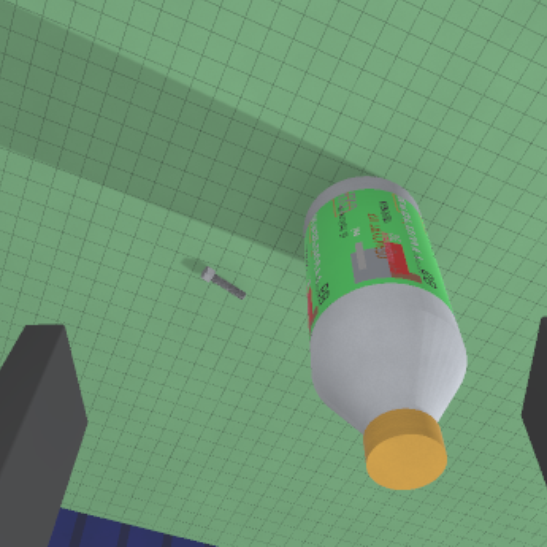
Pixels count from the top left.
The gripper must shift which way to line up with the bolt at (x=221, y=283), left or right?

Confirmed: left.

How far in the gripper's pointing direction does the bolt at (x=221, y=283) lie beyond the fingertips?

10.0 inches from the fingertips.

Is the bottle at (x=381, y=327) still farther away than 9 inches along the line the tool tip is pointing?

Nope.

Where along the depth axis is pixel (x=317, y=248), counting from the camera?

About 14.2 inches from the camera.

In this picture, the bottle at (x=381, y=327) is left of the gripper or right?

Right, as far as I can tell.

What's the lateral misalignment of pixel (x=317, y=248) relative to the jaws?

About 0.4 inches right, I think.

